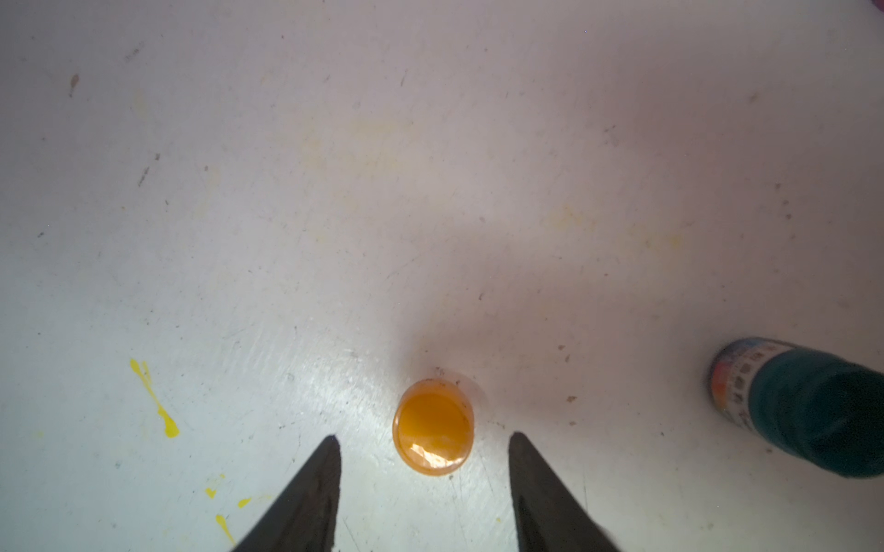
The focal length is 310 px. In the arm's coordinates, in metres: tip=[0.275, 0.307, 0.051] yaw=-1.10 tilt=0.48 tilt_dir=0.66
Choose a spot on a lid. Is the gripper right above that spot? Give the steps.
Lid: at (433, 428)
Going straight down, the gripper lands at: (435, 415)
Gap right in the picture ≈ 0.000 m
Gap up in the picture ≈ -0.004 m
Picture right, in the arm's axes = (cos(yaw), sin(yaw)) = (cos(-1.10), sin(-1.10)) = (0.454, -0.891)
Picture up, in the arm's axes = (-sin(yaw), cos(yaw)) = (0.891, 0.454)
Move = gap right × picture right + gap up × picture up = 0.000 × (0.454, -0.891) + (-0.004) × (0.891, 0.454) = (-0.004, -0.002) m
Target = tip + move = (0.275, 0.307) + (-0.004, -0.002) = (0.271, 0.305) m
Distance to move = √((-0.004)² + (-0.002)²) = 0.004 m
Lined up (within 0.02 m)? 0.004 < 0.02, so yes
